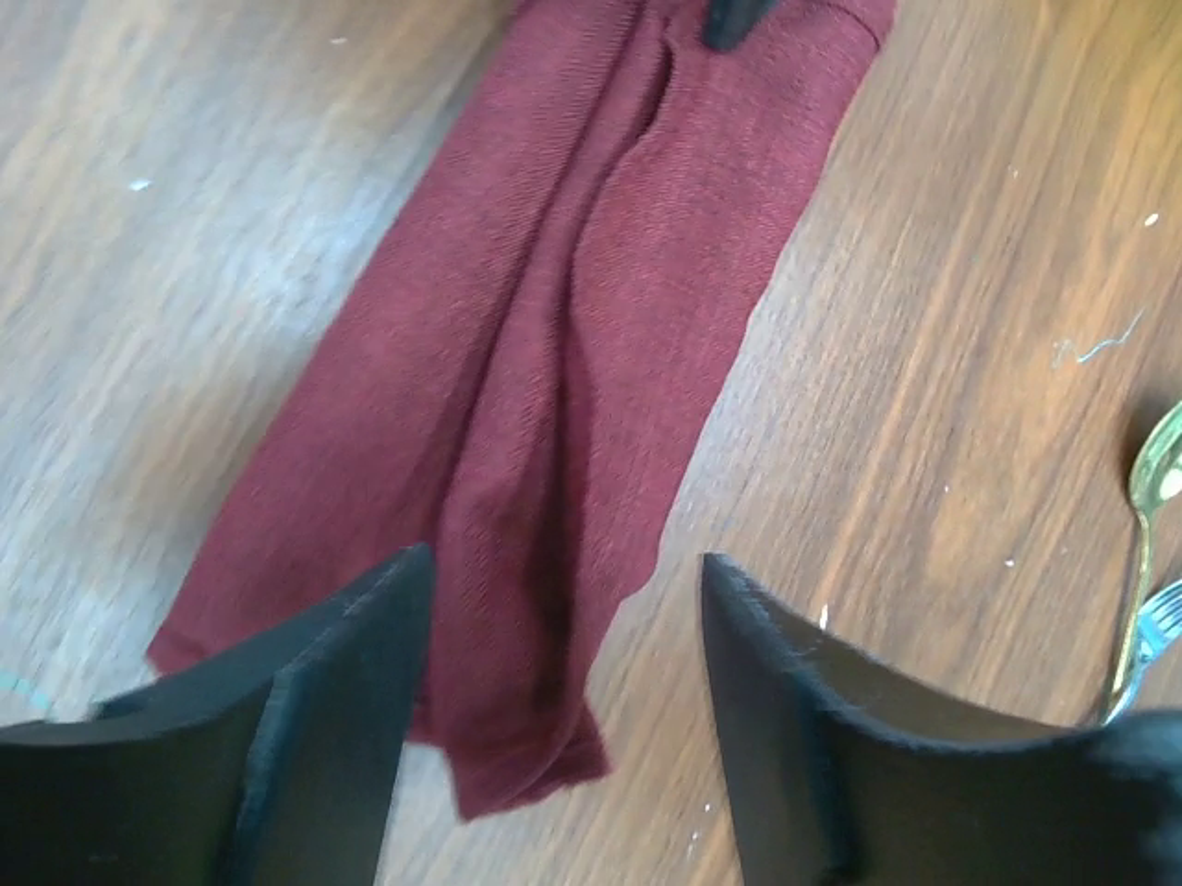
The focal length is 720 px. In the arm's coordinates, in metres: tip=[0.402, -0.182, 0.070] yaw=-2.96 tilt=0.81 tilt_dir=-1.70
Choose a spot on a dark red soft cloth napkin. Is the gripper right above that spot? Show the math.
Dark red soft cloth napkin: pixel (503, 401)
Where the gripper would land: (529, 538)
Gap right in the image ~ -0.006 m
Gap up in the image ~ 0.034 m
Image right, in the arm's axes = (cos(yaw), sin(yaw)) = (cos(-2.96), sin(-2.96)) = (-0.984, -0.181)
Image up, in the arm's axes = (-sin(yaw), cos(yaw)) = (0.181, -0.984)
Move = gap right * image right + gap up * image up = -0.006 * (-0.984, -0.181) + 0.034 * (0.181, -0.984) = (0.012, -0.032) m
New position = tip + move = (0.402, -0.182) + (0.012, -0.032) = (0.414, -0.214) m
Distance to move = sqrt(0.012**2 + (-0.032)**2) = 0.034 m
Lined up (within 0.02 m)? 0.034 >= 0.02, so no
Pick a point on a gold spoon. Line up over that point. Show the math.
Gold spoon: pixel (1155, 480)
Where the gripper would land: (529, 538)
Gap right in the image ~ 0.269 m
Gap up in the image ~ 0.000 m
Image right, in the arm's axes = (cos(yaw), sin(yaw)) = (cos(-2.96), sin(-2.96)) = (-0.984, -0.181)
Image up, in the arm's axes = (-sin(yaw), cos(yaw)) = (0.181, -0.984)
Move = gap right * image right + gap up * image up = 0.269 * (-0.984, -0.181) + 0.000 * (0.181, -0.984) = (-0.265, -0.049) m
New position = tip + move = (0.402, -0.182) + (-0.265, -0.049) = (0.137, -0.231) m
Distance to move = sqrt((-0.265)**2 + (-0.049)**2) = 0.269 m
Lined up before moving (within 0.02 m)? 0.269 >= 0.02, so no
